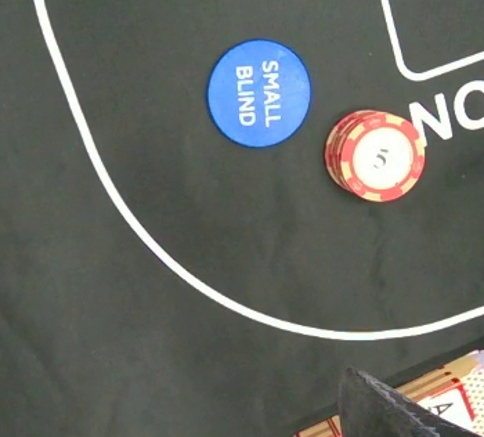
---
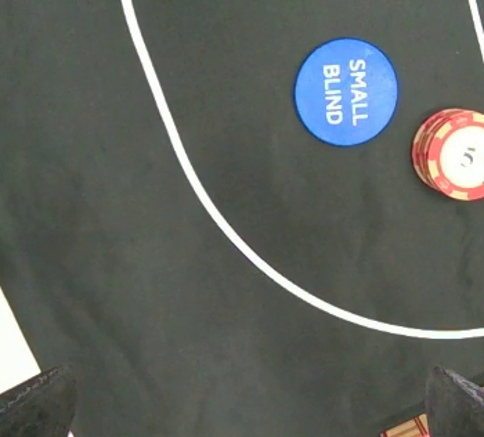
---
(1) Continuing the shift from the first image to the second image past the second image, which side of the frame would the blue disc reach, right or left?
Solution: right
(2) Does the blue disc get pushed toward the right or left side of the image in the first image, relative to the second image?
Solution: left
